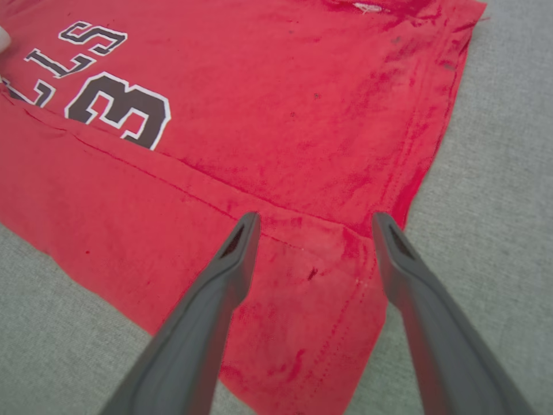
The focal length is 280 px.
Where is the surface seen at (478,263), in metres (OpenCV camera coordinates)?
(0.095, 0.026, 0.121)

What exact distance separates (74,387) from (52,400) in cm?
1.4

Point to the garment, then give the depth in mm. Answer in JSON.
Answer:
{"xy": [290, 114], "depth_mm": 165}

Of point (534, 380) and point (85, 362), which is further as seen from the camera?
point (85, 362)

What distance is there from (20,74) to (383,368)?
1.033 ft

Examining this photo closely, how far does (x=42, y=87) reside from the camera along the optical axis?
21.4 cm

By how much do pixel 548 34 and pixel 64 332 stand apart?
1.164 feet

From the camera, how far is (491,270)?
0.119m

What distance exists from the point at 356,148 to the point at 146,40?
179 mm

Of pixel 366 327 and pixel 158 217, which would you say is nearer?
pixel 366 327

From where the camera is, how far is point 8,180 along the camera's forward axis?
7.26 inches

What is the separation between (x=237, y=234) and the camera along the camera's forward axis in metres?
0.097

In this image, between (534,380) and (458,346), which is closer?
(458,346)

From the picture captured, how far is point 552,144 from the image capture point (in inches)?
5.32

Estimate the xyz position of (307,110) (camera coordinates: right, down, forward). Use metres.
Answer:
(0.018, -0.057, 0.164)

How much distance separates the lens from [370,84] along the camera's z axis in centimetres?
16.1

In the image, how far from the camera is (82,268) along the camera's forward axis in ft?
0.505

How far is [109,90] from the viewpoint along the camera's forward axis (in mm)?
198
